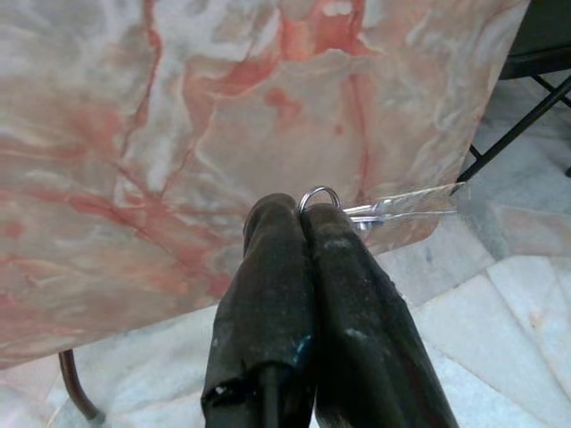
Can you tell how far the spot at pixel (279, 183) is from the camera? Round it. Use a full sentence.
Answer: The z-distance from the camera to the spot at pixel (279, 183) is 16 in.
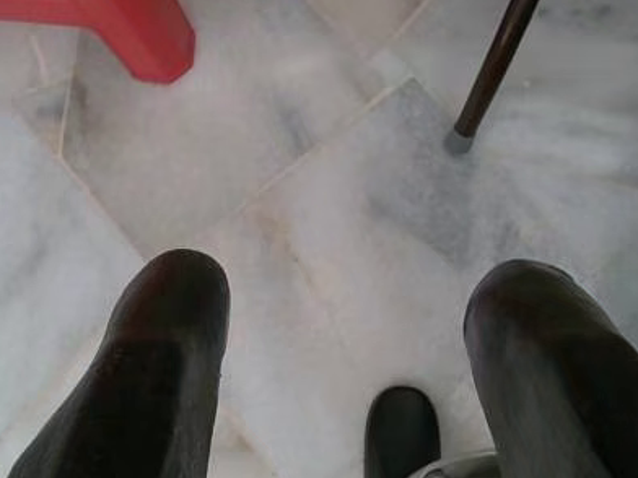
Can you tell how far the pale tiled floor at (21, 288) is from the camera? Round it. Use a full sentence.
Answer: The z-distance from the camera to the pale tiled floor at (21, 288) is 27 in.
